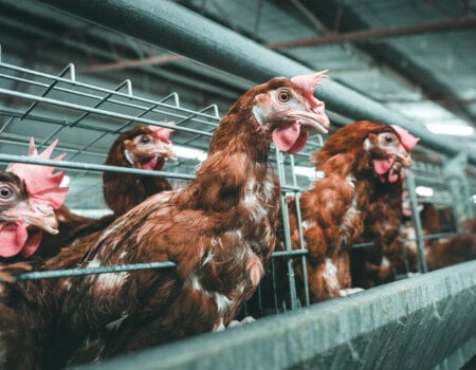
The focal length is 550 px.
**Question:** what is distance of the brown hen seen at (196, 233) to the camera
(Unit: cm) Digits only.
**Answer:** 50.0

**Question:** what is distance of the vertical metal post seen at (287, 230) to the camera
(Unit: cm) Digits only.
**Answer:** 61.9

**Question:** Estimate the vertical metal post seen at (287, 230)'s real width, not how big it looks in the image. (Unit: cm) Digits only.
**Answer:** 0.5

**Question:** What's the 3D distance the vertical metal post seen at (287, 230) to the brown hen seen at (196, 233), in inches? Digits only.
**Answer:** 6.0

